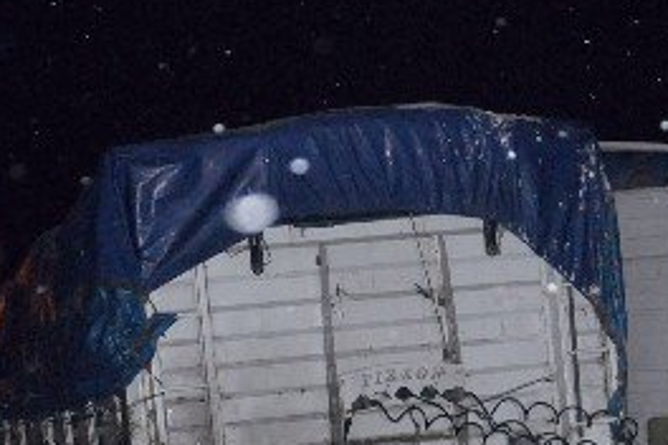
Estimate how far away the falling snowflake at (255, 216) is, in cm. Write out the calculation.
Endpoints: (224, 214), (279, 214)
True span ≈ 27.9 cm
Span in the image = 279 - 224 = 55 px
Focal length ≈ 1810 px
Depth = focal length * true span / span in the image = 1810 * 27.9 / 55 = 918.2 cm
